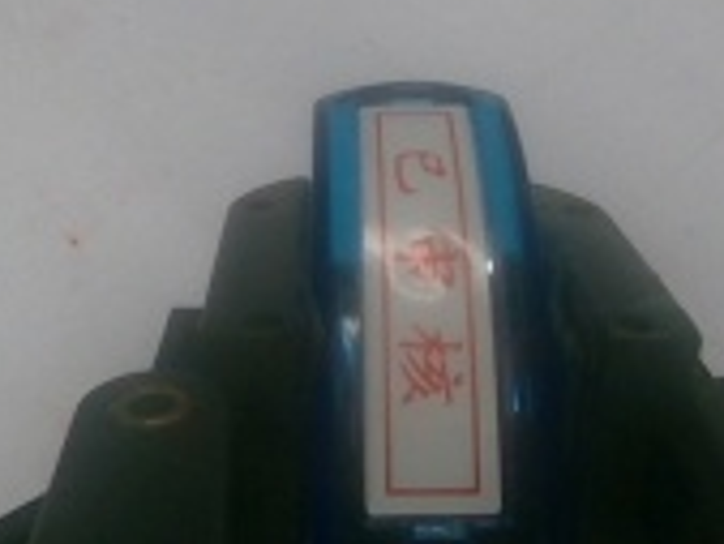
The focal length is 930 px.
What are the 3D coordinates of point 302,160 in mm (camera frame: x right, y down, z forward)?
(-11, -20, 164)

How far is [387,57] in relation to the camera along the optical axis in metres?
0.175

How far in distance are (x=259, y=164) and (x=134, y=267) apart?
0.028m

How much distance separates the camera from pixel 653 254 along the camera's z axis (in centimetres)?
15.5

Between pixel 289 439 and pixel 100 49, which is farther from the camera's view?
pixel 100 49

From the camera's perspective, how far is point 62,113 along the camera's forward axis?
0.551 ft

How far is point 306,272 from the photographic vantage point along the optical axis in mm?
90

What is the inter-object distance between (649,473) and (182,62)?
125mm

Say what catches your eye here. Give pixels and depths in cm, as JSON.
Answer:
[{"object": "blue stamp", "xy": [421, 349], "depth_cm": 8.7}]

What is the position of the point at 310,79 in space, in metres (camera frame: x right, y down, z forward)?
(-0.010, -0.036, 0.172)

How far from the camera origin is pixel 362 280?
89 millimetres

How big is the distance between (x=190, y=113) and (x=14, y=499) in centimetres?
7.3

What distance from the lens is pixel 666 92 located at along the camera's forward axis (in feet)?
0.563

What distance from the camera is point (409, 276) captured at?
0.294 ft

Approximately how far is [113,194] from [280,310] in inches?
3.48

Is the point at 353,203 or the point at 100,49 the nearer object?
the point at 353,203

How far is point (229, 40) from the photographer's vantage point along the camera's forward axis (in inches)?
6.96

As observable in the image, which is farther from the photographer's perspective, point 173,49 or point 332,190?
point 173,49
